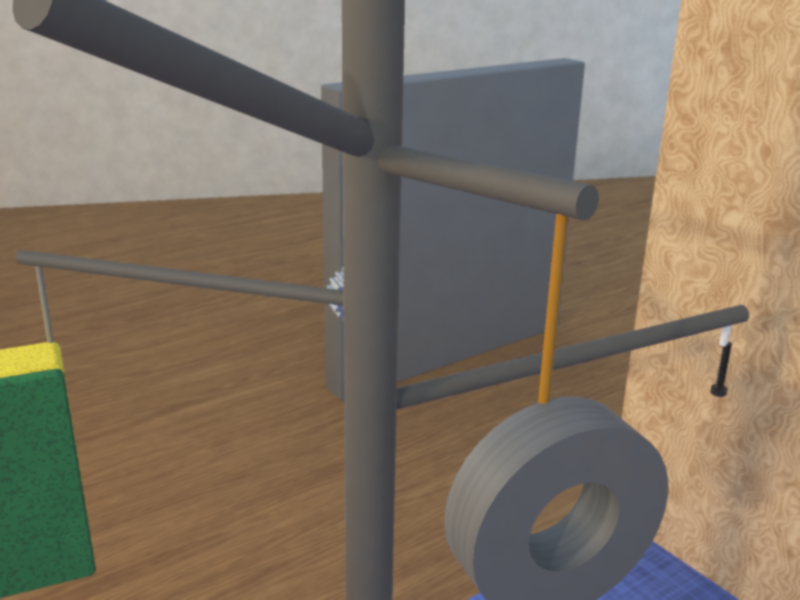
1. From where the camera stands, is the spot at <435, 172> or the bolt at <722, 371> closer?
spot at <435, 172>
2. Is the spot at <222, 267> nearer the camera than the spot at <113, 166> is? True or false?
True
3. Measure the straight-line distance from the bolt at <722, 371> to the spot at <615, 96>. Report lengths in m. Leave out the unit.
3.53
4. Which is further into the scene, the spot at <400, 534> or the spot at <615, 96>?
spot at <615, 96>
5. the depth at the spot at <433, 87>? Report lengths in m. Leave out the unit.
1.94
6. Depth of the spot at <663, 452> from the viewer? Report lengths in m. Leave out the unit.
0.64
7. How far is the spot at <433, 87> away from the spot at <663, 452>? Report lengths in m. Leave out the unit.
1.43
